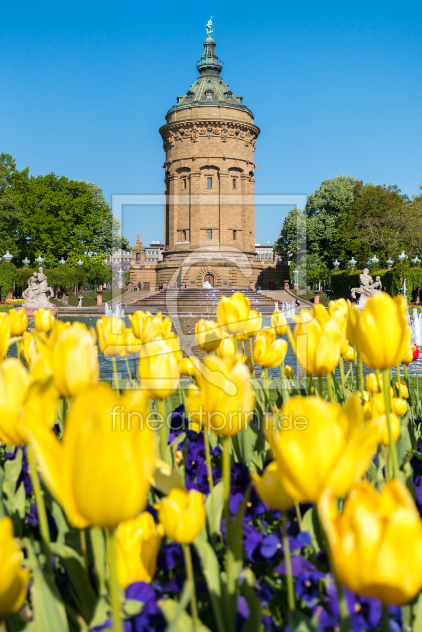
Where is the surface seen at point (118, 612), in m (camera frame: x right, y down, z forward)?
(-0.14, 0.44, 0.70)

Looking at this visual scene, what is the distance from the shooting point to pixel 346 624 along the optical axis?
717 mm

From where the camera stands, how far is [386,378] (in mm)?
1231

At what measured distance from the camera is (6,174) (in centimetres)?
3802

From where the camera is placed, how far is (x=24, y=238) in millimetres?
39698

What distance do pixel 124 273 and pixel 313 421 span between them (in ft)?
235

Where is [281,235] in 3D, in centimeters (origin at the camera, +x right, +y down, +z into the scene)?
(834, -961, 5516)

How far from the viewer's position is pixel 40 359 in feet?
3.95

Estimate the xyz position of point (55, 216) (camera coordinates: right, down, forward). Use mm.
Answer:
(-13517, -8658, 40327)

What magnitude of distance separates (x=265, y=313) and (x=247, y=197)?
21128 millimetres

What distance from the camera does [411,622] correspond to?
3.53 ft

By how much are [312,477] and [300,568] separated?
1.81 ft

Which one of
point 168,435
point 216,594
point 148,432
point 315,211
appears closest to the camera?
point 148,432

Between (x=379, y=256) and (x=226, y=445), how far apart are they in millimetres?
40848

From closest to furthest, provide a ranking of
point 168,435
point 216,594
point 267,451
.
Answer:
point 216,594 < point 267,451 < point 168,435

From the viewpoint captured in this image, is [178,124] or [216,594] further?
[178,124]

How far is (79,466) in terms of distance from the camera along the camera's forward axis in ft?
2.20

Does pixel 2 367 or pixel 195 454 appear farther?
pixel 195 454

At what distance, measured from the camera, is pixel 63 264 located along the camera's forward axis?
38158 millimetres

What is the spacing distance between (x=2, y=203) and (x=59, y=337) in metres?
38.4

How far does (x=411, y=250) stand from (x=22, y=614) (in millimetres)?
37314

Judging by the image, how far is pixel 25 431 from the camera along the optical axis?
0.77m
